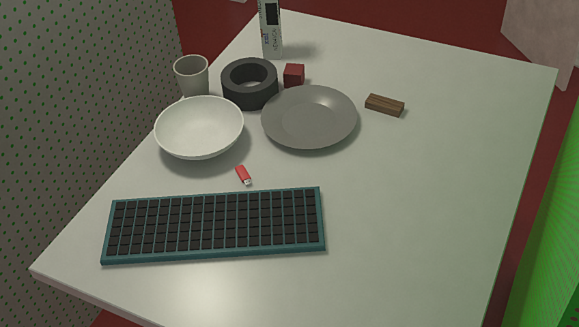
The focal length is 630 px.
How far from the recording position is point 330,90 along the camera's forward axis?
1.26 m

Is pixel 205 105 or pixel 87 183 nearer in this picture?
pixel 205 105

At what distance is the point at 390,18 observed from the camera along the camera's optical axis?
2.72 meters

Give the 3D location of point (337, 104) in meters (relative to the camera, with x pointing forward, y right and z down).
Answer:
(1.241, 0.094, -0.115)

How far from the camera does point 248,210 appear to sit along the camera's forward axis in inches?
41.69

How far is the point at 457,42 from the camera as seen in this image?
2.57 metres

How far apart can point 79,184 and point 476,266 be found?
0.98m

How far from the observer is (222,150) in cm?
112.9

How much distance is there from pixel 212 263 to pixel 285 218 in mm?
139

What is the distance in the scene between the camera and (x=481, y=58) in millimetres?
1335

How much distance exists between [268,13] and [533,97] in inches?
21.64

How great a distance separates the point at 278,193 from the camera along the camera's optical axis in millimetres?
1079

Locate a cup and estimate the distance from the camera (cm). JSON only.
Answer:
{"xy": [194, 81], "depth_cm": 121.9}

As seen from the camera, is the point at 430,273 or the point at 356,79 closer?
the point at 430,273

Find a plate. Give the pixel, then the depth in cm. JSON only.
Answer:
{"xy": [308, 116], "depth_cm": 122.9}

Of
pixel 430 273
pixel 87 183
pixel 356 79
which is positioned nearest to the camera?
pixel 430 273

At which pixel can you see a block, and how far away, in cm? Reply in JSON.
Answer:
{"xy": [384, 105], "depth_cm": 122.2}

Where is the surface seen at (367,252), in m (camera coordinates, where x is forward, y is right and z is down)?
(1.004, 0.124, 0.141)

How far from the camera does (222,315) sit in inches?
36.96

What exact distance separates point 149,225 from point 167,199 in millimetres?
59
